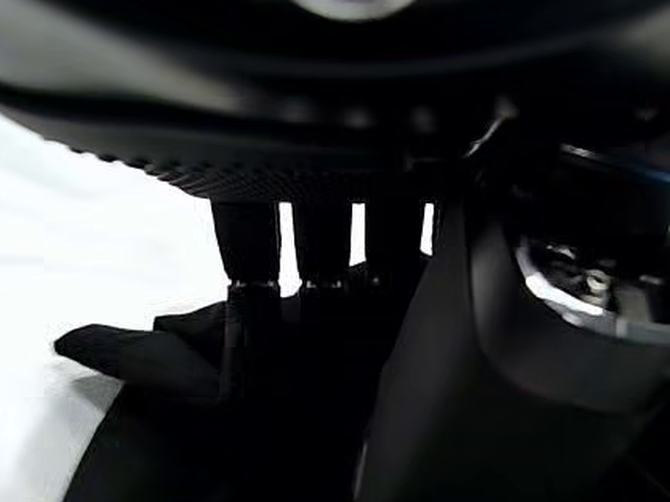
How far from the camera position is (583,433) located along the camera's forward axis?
2.30 inches

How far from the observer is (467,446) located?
6.5 cm

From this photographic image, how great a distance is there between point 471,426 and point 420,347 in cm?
1.4

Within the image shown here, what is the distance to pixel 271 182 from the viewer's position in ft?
0.27

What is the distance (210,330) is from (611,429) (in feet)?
0.40

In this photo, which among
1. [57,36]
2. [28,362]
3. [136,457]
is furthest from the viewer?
[28,362]

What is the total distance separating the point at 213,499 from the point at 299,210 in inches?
2.84

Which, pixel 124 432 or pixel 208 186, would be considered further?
pixel 124 432

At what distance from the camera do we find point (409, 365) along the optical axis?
76mm

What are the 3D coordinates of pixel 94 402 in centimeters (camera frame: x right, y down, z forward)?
(-7.2, 4.6, 14.6)

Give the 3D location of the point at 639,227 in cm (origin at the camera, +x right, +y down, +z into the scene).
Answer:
(4.1, -0.3, 6.2)

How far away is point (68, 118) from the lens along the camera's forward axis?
0.06 meters

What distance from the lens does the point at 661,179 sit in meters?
0.06

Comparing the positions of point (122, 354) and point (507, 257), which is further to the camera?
point (122, 354)

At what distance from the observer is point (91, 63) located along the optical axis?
5.5 cm

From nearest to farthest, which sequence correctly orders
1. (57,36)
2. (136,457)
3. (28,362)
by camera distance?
1. (57,36)
2. (136,457)
3. (28,362)

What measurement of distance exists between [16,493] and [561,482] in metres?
0.13

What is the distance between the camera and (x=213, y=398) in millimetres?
130

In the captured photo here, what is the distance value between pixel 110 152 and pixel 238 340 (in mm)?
67

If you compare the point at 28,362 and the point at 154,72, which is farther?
the point at 28,362

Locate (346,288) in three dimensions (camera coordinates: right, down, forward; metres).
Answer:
(0.003, 0.010, 0.127)

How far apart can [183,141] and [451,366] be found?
0.153 ft

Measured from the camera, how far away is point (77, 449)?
13.4cm
